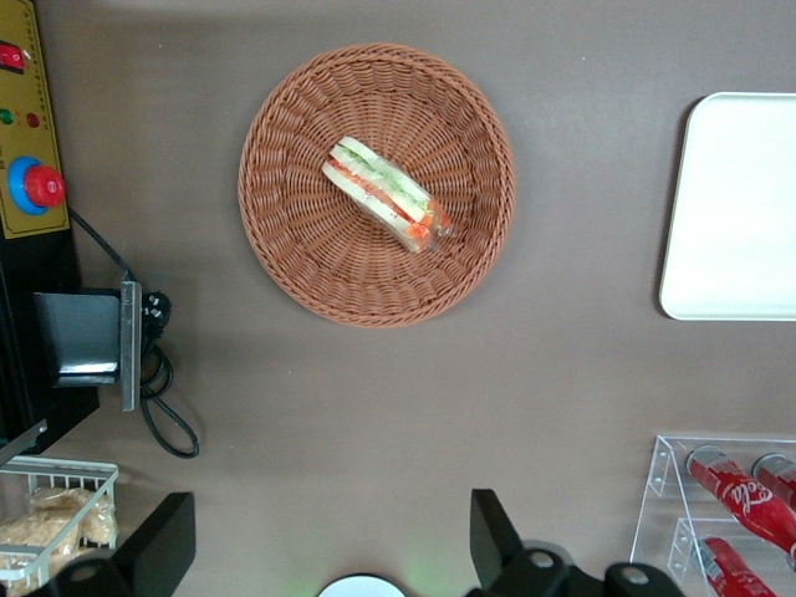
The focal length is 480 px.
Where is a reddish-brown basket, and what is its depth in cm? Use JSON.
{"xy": [311, 266], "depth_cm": 56.9}
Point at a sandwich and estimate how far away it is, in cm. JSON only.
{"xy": [381, 195], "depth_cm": 46.6}
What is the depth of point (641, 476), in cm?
66.9
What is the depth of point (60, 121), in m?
0.54
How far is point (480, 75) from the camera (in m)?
0.53
